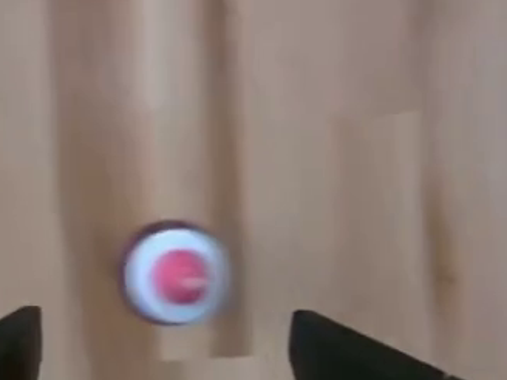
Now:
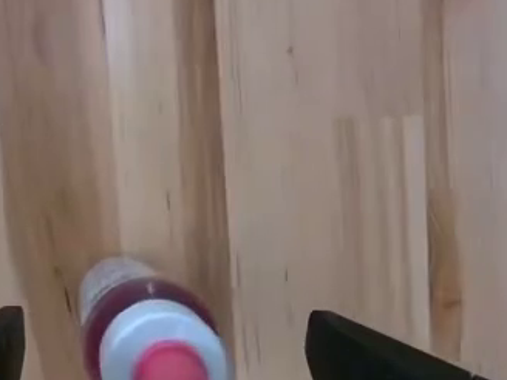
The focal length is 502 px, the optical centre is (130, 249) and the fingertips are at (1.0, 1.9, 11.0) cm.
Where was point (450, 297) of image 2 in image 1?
[447, 273]
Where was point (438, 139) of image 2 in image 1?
[430, 136]
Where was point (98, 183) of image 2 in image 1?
[135, 174]
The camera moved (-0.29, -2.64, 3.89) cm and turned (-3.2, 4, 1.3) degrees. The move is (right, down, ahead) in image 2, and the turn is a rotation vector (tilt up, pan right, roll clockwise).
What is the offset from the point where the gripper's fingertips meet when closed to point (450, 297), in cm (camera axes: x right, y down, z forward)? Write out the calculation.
In image 1: (447, 273)
Lens distortion: small
With the camera's turn undone = (447, 273) rotated by (3.2, -4, -1.3) degrees = (400, 238)
Shift in y = 238 − 297 = -59 px
Pixels from centre = 238 − 249 = -11 px
Depth = (focal length × move down − pixels from centre × move ahead) ÷ shift = (502 × (-2.64) − (-11) × 3.89) ÷ (-59) = (-1325.28 − (-42.79)) ÷ (-59) = -1282.49 ÷ (-59) = 21.7 cm
Right of the camera = (x − centre x) × depth ÷ focal length = (450 − 130) × 21.7 ÷ 502 = 13.8 cm
Down from the camera = (y − centre y) × depth ÷ focal length = (297 − 249) × 21.7 ÷ 502 = 2.1 cm
From the fingertips = (right, down, depth) − fingertips = (13.8, 2.1, 21.7) − (1.0, 1.9, 11.0) = (12.8, 0.2, 10.7) cm
Between the fingers? no
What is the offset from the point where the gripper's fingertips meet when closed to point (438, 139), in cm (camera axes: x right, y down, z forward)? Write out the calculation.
In image 1: (430, 136)
Lens distortion: small
With the camera's turn undone = (430, 136) rotated by (3.2, -4, -1.3) degrees = (385, 105)
Shift in x = 385 − 438 = -53 px
Pixels from centre = 385 − 130 = 255 px
Depth = (focal length × move right − pixels from centre × move ahead) ÷ shift = (502 × (-0.29) − 255 × 3.89) ÷ (-53) = (-145.58 − 991.95) ÷ (-53) = -1137.53 ÷ (-53) = 21.5 cm
Right of the camera = (x − centre x) × depth ÷ focal length = (438 − 130) × 21.5 ÷ 502 = 13.2 cm
Down from the camera = (y − centre y) × depth ÷ focal length = (139 − 249) × 21.5 ÷ 502 = -4.7 cm
From the fingertips = (right, down, depth) − fingertips = (13.2, -4.7, 21.5) − (1.0, 1.9, 11.0) = (12.2, -6.6, 10.5) cm
Between the fingers? no
